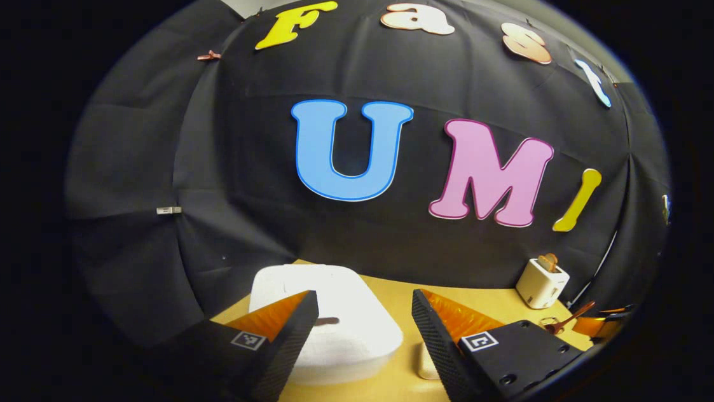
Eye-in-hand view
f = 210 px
Which of these two is further from the camera: point (518, 241), point (255, 208)? Reply in plain English.
In this photo, of point (518, 241) and point (255, 208), the more distant one is point (255, 208).
what is distance of point (466, 299) to the camera
Use meters. Reply in plain English.
Seen from the camera, point (466, 299) lies at a depth of 0.576 meters.
What's the camera's distance to point (335, 158) (meters)? Reply in plain English.
Point (335, 158) has a depth from the camera of 0.549 meters.
For this image, determine the depth of point (216, 96). Use meters. Reply in plain English.
The estimated depth of point (216, 96) from the camera is 0.535 meters.
Give me the depth of point (521, 222). Use meters. Reply in plain English.
The z-distance from the camera to point (521, 222) is 0.480 meters.
Report the depth value at point (460, 317). Use meters. Reply in plain English.
The camera is separated from point (460, 317) by 0.089 meters.
